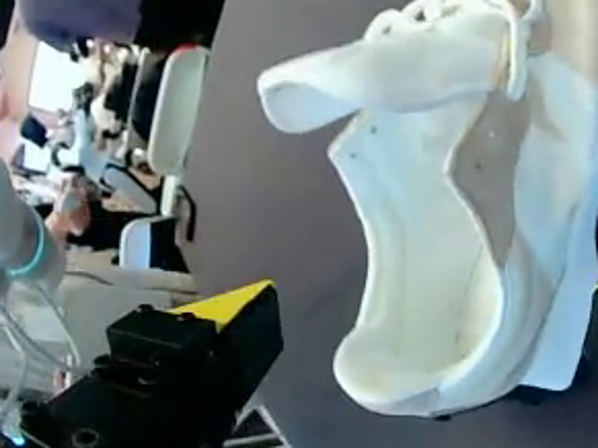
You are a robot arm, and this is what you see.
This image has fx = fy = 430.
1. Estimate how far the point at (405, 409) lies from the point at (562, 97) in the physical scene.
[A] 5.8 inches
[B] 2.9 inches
A
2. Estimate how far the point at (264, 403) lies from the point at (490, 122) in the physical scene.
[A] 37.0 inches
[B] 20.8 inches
B
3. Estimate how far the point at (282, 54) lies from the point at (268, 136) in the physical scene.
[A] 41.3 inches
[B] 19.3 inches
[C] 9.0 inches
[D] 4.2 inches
D
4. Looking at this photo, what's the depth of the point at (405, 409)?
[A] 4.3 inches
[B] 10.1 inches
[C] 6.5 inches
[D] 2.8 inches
C
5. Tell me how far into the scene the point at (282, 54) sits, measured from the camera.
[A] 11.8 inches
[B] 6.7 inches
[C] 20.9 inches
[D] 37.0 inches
C
